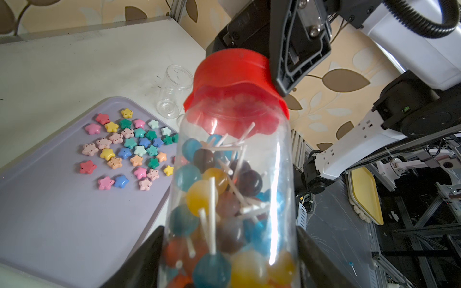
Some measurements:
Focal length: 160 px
Sideways distance, fingertips to the lilac tray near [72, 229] (centimetres)?
Roughly 24.6 cm left.

If we only count the gripper's forward direction, how far is the lilac tray from the fingertips (centimetres)?
10.5 cm more.

